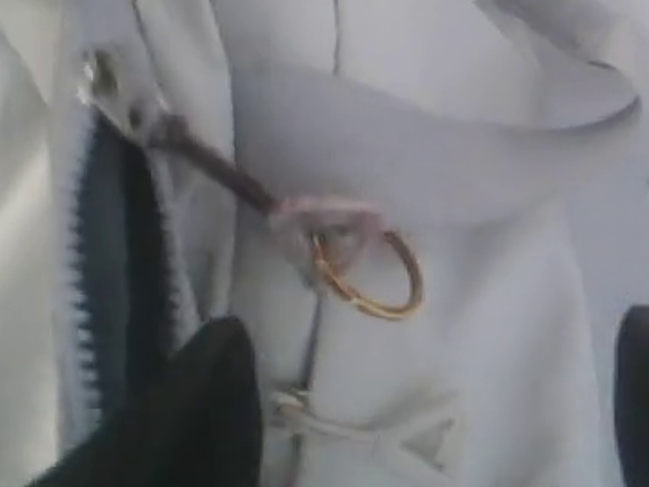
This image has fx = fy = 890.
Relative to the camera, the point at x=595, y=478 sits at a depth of 24.4 cm.
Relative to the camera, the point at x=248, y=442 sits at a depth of 10.8 cm.
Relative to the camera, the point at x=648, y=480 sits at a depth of 9.7 cm.
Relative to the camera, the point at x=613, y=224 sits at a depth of 25.5 cm.
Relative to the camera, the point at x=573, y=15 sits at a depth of 26.5 cm.
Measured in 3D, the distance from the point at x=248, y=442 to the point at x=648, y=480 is 4.5 cm.
